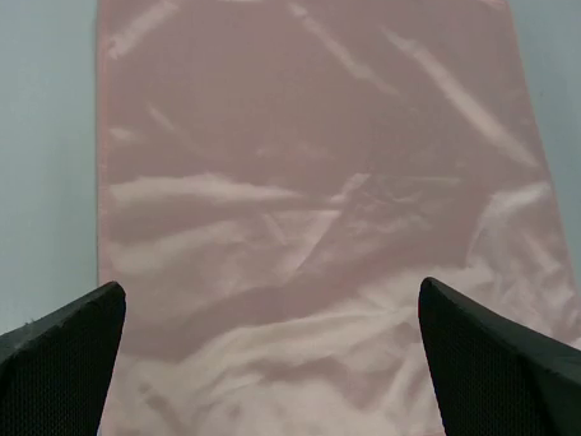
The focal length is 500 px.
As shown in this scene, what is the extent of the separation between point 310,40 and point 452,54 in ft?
0.60

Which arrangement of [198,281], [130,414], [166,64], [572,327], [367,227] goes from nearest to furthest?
[130,414]
[198,281]
[166,64]
[367,227]
[572,327]

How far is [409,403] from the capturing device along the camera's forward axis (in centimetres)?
42.8

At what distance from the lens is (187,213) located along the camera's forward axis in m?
0.39

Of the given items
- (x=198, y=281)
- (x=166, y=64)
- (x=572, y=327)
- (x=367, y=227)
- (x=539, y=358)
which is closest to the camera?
(x=539, y=358)

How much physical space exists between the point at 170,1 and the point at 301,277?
26.8 centimetres

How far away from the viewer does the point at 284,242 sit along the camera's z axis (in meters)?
0.42

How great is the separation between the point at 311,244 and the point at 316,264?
1.8 centimetres

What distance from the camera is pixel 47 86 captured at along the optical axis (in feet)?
1.23

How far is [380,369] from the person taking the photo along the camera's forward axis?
425 millimetres

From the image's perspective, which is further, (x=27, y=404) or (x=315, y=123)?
(x=315, y=123)

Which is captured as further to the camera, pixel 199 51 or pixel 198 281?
pixel 199 51

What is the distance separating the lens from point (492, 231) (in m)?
0.52

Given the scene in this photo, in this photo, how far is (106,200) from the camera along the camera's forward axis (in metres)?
0.37

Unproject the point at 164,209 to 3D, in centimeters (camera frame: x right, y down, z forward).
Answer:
(-9.8, -0.6, 38.6)

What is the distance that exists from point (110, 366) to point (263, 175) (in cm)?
30.6

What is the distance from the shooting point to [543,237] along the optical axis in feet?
1.80

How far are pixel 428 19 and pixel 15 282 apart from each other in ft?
1.62

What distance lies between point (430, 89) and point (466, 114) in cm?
5.1

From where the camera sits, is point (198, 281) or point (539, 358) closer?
point (539, 358)

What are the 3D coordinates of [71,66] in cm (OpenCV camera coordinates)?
(-17.3, -12.0, 38.7)

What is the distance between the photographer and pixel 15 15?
0.38m

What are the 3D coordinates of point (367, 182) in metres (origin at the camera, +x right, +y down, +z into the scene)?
(0.072, -0.033, 0.471)
